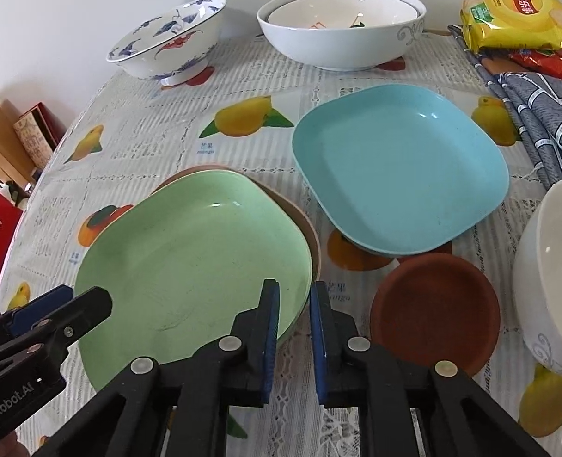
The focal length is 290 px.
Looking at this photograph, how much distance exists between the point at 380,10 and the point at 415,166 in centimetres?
26.1

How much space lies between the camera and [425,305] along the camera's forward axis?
0.14 m

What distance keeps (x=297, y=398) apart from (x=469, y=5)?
0.47m

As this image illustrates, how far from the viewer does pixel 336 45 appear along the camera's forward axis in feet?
0.72

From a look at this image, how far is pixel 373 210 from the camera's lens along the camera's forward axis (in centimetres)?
18.3

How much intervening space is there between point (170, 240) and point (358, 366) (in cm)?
13.8

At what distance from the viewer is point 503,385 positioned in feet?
0.37

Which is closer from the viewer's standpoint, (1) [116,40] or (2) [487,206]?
(2) [487,206]

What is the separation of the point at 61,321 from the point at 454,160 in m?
0.27

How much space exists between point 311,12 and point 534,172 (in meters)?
0.34

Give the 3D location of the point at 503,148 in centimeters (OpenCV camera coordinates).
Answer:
(19.7, -7.0, 18.9)

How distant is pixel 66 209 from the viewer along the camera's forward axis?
26.4cm

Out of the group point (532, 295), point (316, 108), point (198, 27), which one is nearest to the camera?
point (532, 295)

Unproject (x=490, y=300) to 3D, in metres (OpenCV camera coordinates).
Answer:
(0.108, 0.039, 0.116)

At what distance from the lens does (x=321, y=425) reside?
13.1 cm

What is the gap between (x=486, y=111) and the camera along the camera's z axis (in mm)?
204

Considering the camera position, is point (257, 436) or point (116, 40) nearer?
point (257, 436)

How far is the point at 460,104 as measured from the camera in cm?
21.5

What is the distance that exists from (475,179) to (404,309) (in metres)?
0.12

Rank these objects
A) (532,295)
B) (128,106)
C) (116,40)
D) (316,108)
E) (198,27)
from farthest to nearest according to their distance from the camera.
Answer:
1. (116,40)
2. (128,106)
3. (198,27)
4. (316,108)
5. (532,295)

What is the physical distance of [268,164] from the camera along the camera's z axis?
22.7cm

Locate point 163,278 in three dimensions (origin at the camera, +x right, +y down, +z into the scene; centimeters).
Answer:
(-6.9, 3.0, 15.6)
